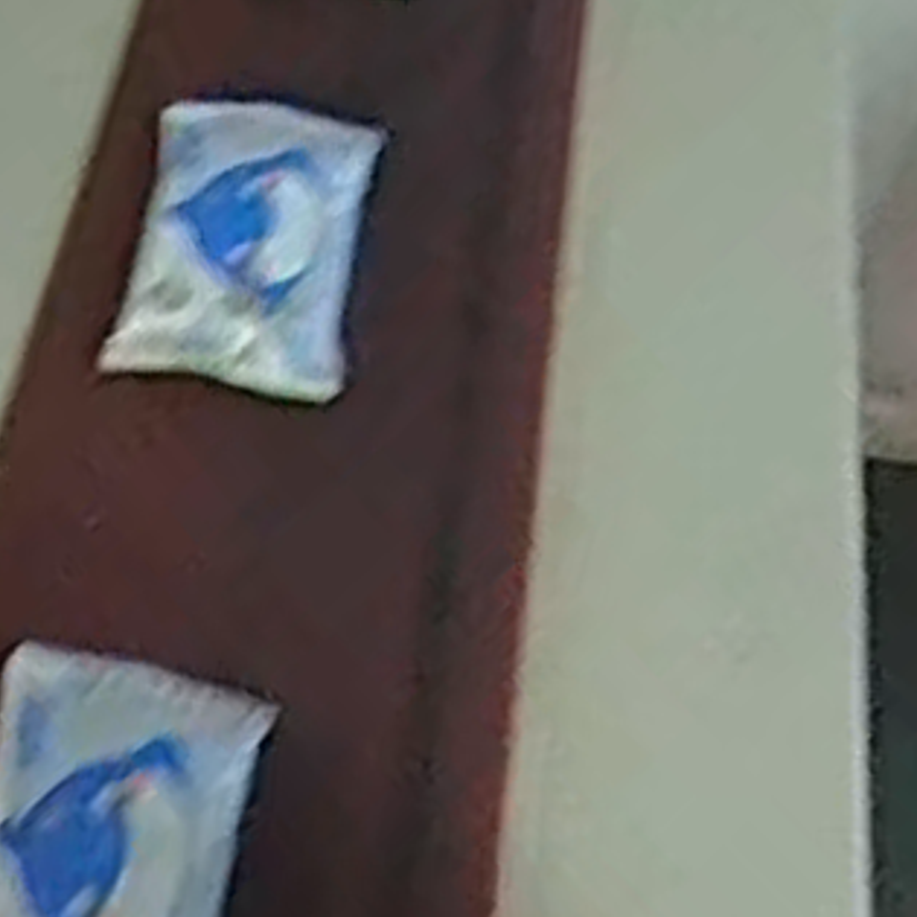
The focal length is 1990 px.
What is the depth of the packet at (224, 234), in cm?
78.2
